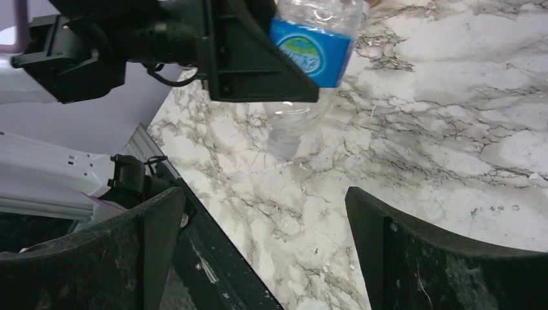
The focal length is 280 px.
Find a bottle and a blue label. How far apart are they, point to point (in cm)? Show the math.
Bottle: at (315, 26), depth ≈ 20.2 cm
Blue label: at (318, 48), depth ≈ 20.6 cm
Difference across the image ≈ 1.6 cm
Depth difference = 20.6 - 20.2 = 0.4 cm
Straight-line distance = √(difference across the image² + depth difference²) = √(1.6² + 0.4²) = 1.6 cm
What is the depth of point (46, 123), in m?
0.656
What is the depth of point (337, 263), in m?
0.370
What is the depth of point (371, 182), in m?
0.376
